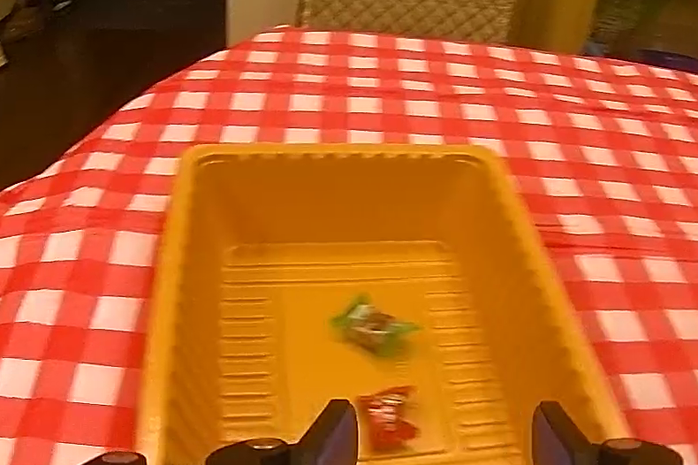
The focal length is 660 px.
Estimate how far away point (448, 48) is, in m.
0.76
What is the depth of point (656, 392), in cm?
40.0
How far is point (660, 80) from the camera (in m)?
0.80
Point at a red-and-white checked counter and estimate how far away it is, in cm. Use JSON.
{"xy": [641, 191], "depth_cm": 58.1}
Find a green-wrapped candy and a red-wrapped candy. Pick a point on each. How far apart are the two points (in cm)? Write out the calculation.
Green-wrapped candy: pixel (372, 323), depth: about 38.7 cm
Red-wrapped candy: pixel (385, 415), depth: about 34.0 cm
Gap across the image: about 4.5 cm
Depth gap = 38.7 - 34.0 = 4.7 cm
Distance = sqrt(gap across the image^2 + depth gap^2) = sqrt(4.5^2 + 4.7^2) = 6.5 cm
